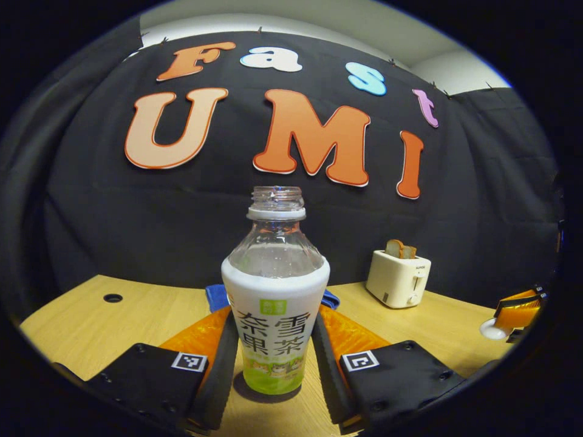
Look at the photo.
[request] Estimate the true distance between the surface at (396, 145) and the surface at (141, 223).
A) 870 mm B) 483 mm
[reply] A
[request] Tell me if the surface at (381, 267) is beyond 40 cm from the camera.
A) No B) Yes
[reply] B
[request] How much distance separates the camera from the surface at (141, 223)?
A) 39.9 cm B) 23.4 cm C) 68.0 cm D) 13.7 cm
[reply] A
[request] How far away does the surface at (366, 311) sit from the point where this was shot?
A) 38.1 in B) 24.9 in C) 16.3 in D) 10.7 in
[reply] C
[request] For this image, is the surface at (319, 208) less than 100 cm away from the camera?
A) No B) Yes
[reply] B
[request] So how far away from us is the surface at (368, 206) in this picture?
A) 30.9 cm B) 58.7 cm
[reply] B
